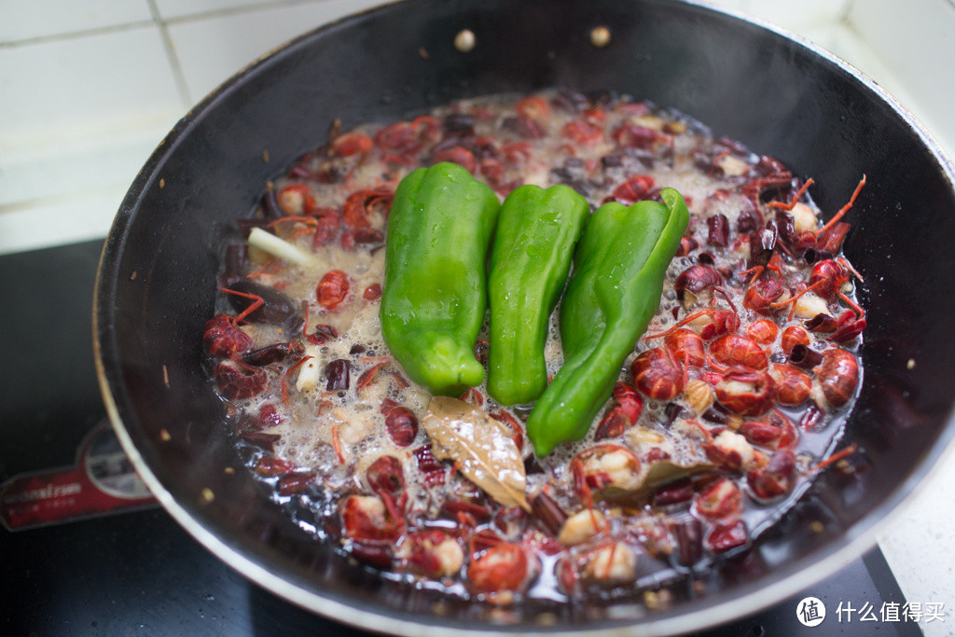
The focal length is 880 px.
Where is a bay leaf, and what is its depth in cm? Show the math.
Location: (477, 449)
Edges: (431, 399), (530, 509)
Size in pixels = sqrt((530 - 431)^2 + (509 - 399)^2) = 148 px
Physical size: about 5.9 cm
Depth = focal length * physical size / size in pixels = 880 * 5.9 / 148 = 35.1 cm
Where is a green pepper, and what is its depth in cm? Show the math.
Location: (607, 311)
Edges: (543, 455), (665, 188)
Size in pixels = sqrt((665 - 543)^2 + (455 - 188)^2) = 294 px
Physical size: about 12.1 cm
Depth = focal length * physical size / size in pixels = 880 * 12.1 / 294 = 36.2 cm
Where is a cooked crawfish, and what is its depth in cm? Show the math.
Location: (604, 470)
Edges: (573, 476), (640, 464)
Size in pixels = sqrt((640 - 573)^2 + (476 - 464)^2) = 68 px
Physical size: about 2.6 cm
Depth = focal length * physical size / size in pixels = 880 * 2.6 / 68 = 33.6 cm
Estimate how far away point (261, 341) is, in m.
0.395
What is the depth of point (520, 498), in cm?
33.5
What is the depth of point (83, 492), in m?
0.393
